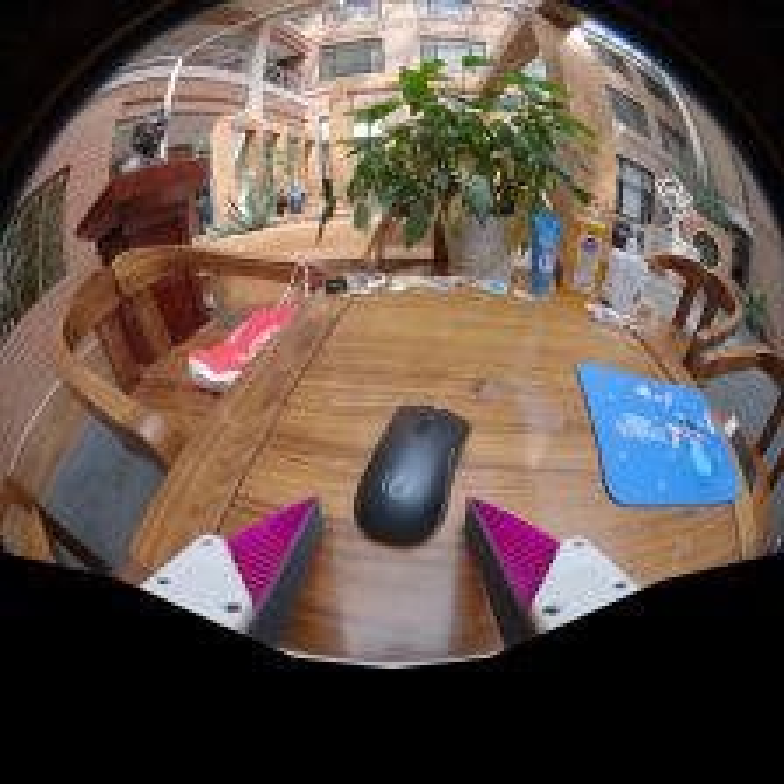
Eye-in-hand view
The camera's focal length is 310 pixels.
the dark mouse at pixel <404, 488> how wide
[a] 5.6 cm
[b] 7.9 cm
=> a
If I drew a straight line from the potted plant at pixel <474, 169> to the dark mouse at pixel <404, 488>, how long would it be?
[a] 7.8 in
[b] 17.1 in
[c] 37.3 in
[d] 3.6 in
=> c
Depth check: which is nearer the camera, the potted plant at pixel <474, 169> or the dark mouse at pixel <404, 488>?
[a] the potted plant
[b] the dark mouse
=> b
